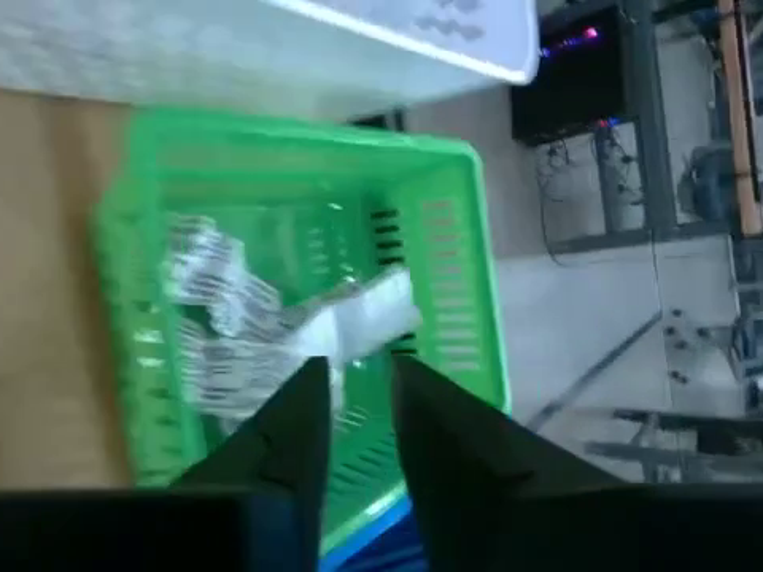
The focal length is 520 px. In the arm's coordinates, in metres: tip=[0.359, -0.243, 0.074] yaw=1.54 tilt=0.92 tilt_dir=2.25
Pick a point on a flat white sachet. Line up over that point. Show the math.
Flat white sachet: at (355, 324)
Where the gripper would land: (193, 376)
Gap right in the picture: about 0.055 m
Gap up in the picture: about 0.019 m
Picture right, in the arm's axes = (cos(yaw), sin(yaw)) = (cos(1.54), sin(1.54)) = (0.031, 1.000)
Picture up, in the arm's axes = (-sin(yaw), cos(yaw)) = (-1.000, 0.031)
Move = gap right * picture right + gap up * picture up = 0.055 * (0.031, 1.000) + 0.019 * (-1.000, 0.031) = (-0.017, 0.056) m
Goal = tip + move = (0.359, -0.243) + (-0.017, 0.056) = (0.342, -0.187) m
Distance to move = sqrt((-0.017)^2 + 0.056^2) = 0.059 m
Lined up before moving (within 0.02 m)? 0.059 >= 0.02, so no
